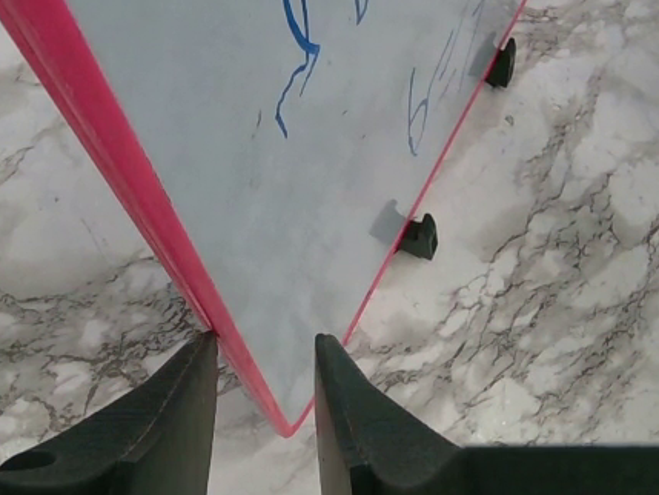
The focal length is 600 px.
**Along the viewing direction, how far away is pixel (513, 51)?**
Close to 15.8 inches.

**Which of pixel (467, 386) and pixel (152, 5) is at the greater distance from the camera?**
pixel (467, 386)

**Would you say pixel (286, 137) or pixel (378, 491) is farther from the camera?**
Pixel (286, 137) is deeper.

